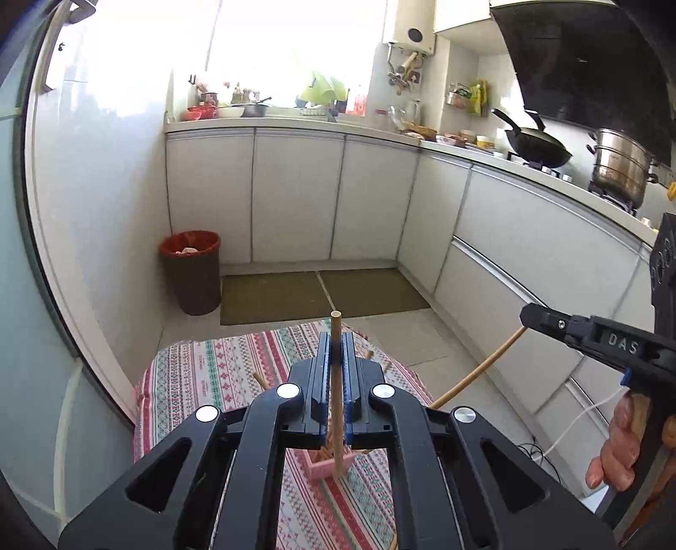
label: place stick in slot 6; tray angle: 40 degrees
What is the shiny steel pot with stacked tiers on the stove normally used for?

It is normally used for steaming food.

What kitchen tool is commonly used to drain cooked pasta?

A colander

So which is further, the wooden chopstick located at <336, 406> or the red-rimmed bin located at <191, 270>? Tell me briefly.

That would be the red-rimmed bin.

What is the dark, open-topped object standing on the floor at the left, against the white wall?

It is a waste bin with a red rim.

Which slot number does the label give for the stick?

Slot 6

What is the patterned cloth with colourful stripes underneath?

The patterned cloth is under the small pink holder with sticks in it.

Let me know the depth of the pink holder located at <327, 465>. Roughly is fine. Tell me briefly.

Close to 0.29 m.

